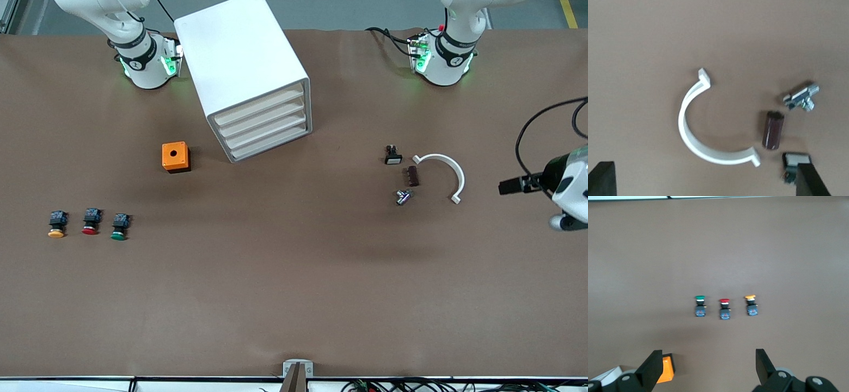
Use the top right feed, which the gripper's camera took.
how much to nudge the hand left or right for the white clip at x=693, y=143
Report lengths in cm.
4.6 centimeters to the left.

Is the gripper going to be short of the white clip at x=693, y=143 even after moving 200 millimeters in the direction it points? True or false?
True

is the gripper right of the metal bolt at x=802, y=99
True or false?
False

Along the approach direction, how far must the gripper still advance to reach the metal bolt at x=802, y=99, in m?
Close to 0.330 meters.

